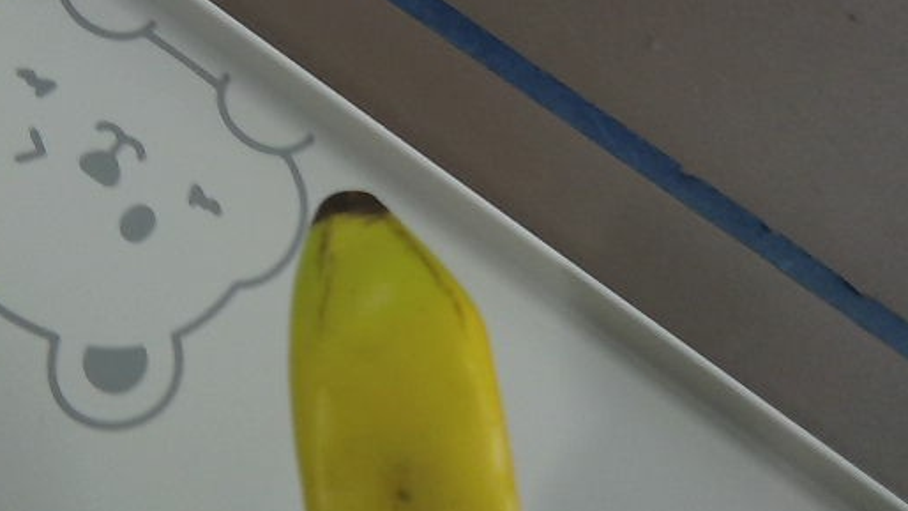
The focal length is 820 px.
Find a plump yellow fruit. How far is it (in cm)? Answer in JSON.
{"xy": [405, 465], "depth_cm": 11.9}
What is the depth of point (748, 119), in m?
0.26
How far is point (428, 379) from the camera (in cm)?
12.3
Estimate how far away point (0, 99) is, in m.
0.23
